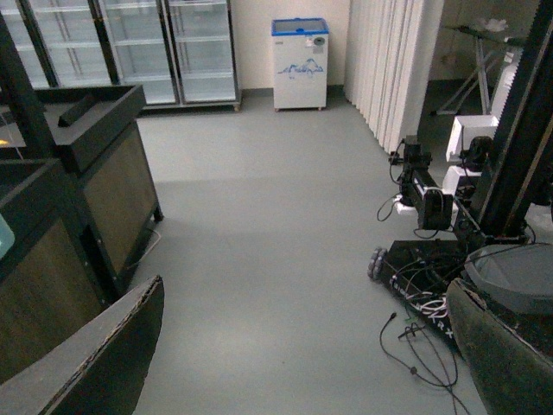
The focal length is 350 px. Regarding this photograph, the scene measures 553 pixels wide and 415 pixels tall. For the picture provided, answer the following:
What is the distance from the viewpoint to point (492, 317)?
0.267 ft

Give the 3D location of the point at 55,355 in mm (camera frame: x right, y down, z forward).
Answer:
(-44, 29, 68)

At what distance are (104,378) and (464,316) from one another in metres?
0.090

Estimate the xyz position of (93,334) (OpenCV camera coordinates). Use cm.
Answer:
(-4.0, 2.7, 7.4)

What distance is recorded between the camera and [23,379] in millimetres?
63

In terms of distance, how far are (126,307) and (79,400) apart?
0.022 meters

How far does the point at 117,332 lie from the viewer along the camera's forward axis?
75 millimetres

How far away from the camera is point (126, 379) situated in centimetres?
8.1

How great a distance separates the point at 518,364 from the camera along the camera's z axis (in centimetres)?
7.4

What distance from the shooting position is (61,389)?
6.1cm

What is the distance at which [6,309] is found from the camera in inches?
28.97

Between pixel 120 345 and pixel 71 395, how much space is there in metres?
0.015

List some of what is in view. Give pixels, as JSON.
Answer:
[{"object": "small white freezer", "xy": [300, 63]}]

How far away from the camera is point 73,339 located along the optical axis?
0.073m
